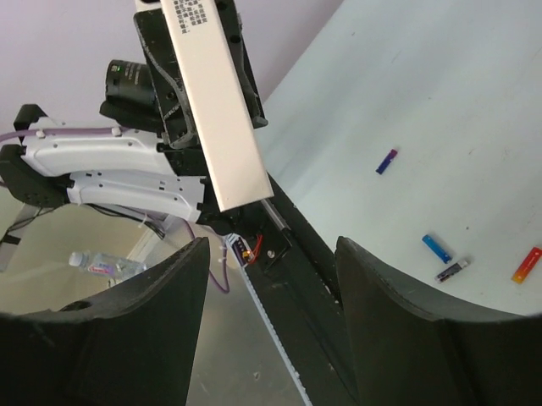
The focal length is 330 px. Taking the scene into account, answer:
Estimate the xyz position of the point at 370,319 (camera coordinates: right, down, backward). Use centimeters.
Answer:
(2.7, 3.3, -9.4)

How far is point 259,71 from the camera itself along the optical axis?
2.601 feet

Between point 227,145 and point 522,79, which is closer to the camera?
point 227,145

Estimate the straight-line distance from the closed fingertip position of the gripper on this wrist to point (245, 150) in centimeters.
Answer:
5.1

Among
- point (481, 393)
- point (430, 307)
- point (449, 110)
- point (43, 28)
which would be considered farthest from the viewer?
point (43, 28)

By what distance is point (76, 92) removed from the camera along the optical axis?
67.6 centimetres

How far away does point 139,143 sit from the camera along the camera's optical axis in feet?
1.272

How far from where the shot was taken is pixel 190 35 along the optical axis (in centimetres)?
17.5

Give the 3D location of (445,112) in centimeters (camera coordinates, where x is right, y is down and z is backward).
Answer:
(24.9, -13.5, -48.0)

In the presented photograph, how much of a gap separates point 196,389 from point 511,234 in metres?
0.575

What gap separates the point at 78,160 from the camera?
0.408m

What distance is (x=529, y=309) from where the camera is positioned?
34.1cm

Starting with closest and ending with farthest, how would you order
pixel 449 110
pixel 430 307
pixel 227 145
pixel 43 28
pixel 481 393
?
pixel 481 393, pixel 430 307, pixel 227 145, pixel 449 110, pixel 43 28

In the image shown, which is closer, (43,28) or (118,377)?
(118,377)

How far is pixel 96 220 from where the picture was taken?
894mm

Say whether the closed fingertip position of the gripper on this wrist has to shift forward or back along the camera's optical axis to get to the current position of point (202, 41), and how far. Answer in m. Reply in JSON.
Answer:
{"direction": "forward", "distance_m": 0.026}

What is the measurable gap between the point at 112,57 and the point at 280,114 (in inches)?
14.31

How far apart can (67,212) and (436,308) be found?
0.959m

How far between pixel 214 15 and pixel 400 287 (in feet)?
0.548

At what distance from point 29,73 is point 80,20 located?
14.4 centimetres

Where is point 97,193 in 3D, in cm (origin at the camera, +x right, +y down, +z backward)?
(-25.9, -1.7, -48.1)

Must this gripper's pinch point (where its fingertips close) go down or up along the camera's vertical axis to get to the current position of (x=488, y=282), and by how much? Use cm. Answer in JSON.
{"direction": "down", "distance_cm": 7.2}

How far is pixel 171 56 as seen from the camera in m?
0.224

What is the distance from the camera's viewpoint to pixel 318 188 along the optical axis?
1.947ft

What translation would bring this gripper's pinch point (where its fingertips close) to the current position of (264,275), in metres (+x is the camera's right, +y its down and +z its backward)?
(-0.017, 0.111, -0.452)

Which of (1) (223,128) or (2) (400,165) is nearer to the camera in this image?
(1) (223,128)

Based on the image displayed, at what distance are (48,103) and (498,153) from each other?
80.1cm
